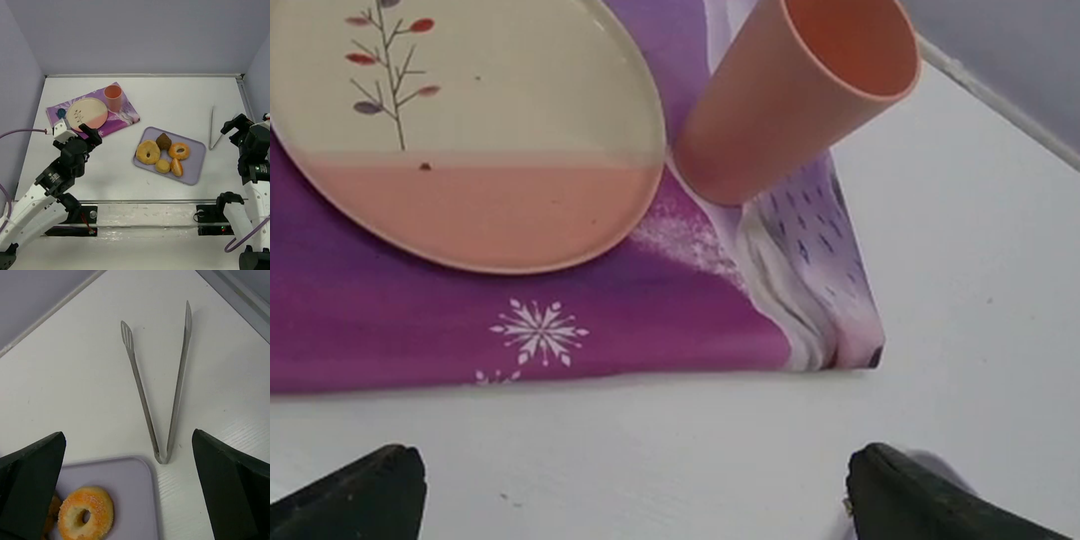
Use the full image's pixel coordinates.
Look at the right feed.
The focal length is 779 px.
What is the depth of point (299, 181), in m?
0.339
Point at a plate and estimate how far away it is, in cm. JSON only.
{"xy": [453, 90], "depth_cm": 38.9}
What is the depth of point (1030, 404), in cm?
54.6
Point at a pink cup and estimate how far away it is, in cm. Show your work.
Location: (790, 80)
Edges: (729, 48), (854, 129)
Size in the image = √((854 - 729)² + (129 - 48)²) = 149 px
Real size ≈ 7.5 cm
Depth = focal length · real size / size in the image = 779 · 7.5 / 149 = 39.2 cm
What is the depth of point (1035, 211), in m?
0.632
